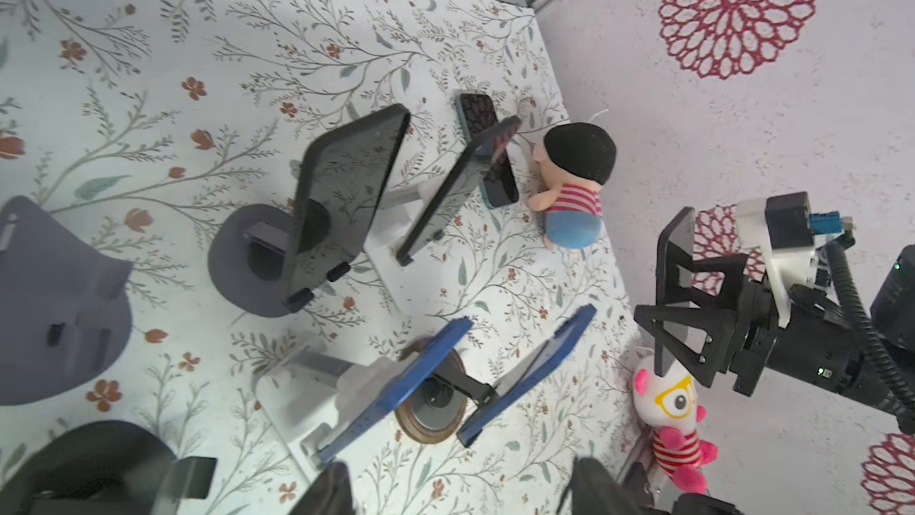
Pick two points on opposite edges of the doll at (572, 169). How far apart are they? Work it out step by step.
Actual span ≈ 16.7 cm
Endpoints: (565, 247), (577, 123)
Span in pixels = √((577 - 565)² + (247 - 123)²) = 125 px
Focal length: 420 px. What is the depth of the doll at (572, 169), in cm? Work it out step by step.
Distance = focal length · actual span / span in pixels = 420 · 16.7 / 125 = 56.1 cm
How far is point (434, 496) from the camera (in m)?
0.40
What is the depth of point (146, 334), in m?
0.28
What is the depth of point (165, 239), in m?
0.30
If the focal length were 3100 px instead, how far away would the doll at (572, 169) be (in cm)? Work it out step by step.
Distance = focal length · actual span / span in pixels = 3100 · 16.7 / 125 = 414.2 cm
